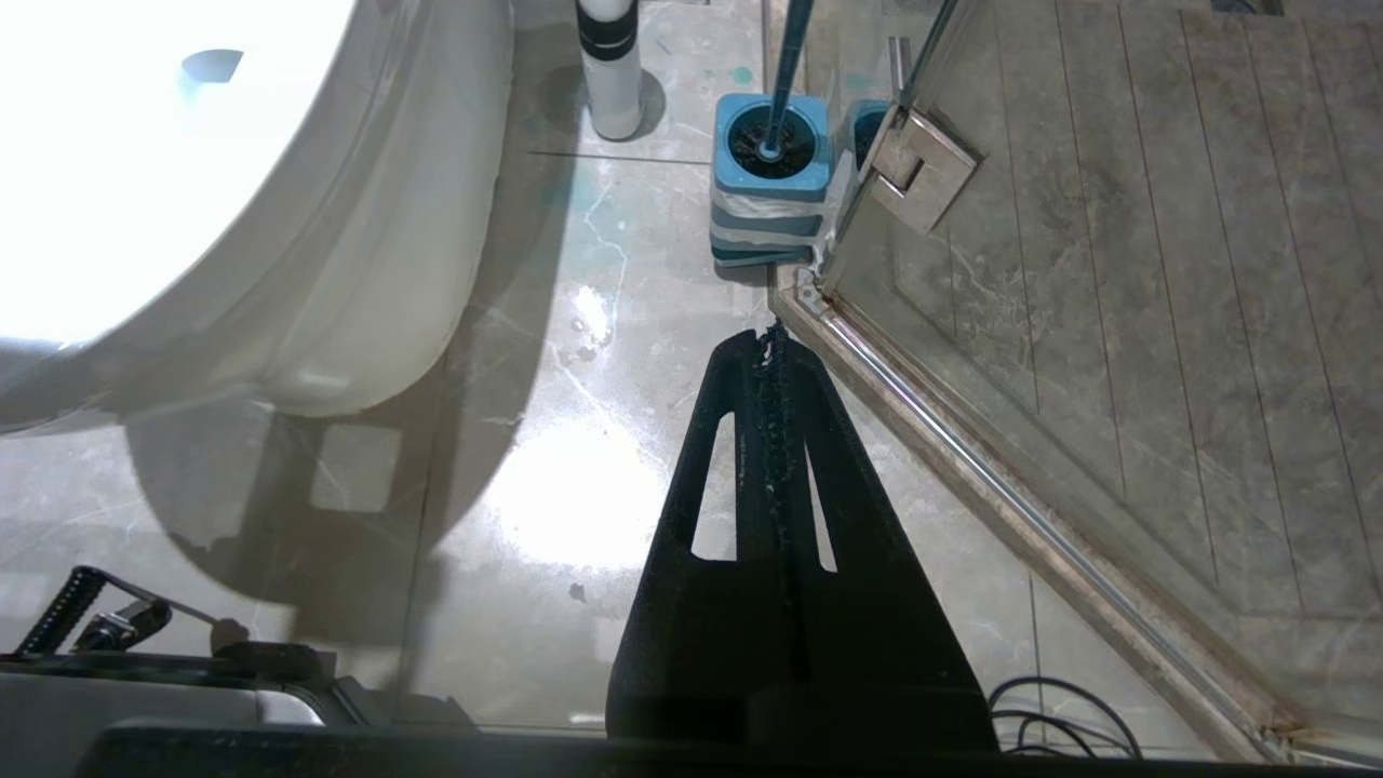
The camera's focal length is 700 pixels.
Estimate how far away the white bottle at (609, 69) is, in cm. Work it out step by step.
Real size ≈ 5.5 cm
Edge pixels: (583, 71), (639, 67)
Size in the image = √((639 - 583)² + (71 - 67)²) = 56 px
Depth = focal length · real size / size in the image = 700 · 5.5 / 56 = 68.8 cm
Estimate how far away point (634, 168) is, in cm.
76.7
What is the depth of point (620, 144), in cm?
77.8
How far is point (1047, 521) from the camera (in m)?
0.599
